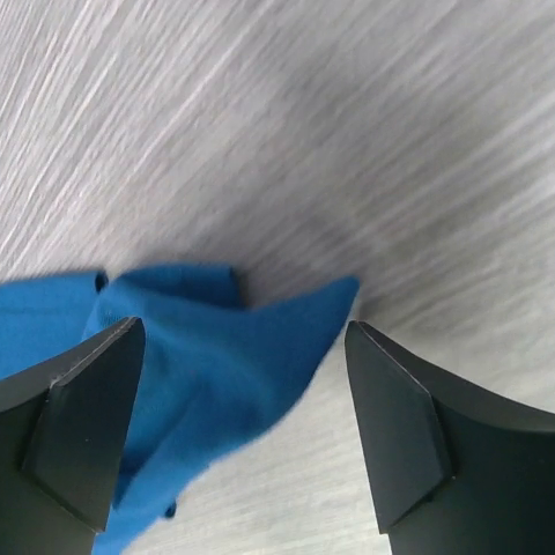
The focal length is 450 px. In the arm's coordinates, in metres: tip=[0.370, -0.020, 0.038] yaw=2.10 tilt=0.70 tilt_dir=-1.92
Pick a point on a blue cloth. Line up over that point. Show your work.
Blue cloth: pixel (227, 367)
Going straight down, the gripper lands at: (241, 331)
Offset right in the image ≈ -0.003 m
Offset up in the image ≈ -0.011 m
Image right, in the arm's axes = (cos(yaw), sin(yaw)) = (cos(2.10), sin(2.10)) = (-0.505, 0.863)
Image up, in the arm's axes = (-sin(yaw), cos(yaw)) = (-0.863, -0.505)
Move = offset right × image right + offset up × image up = -0.003 × (-0.505, 0.863) + (-0.011) × (-0.863, -0.505) = (0.011, 0.003) m
Target = tip + move = (0.370, -0.020) + (0.011, 0.003) = (0.381, -0.017) m
Distance to move = √(0.011² + 0.003²) = 0.011 m
Lined up already (within 0.02 m)? 0.011 < 0.02, so yes
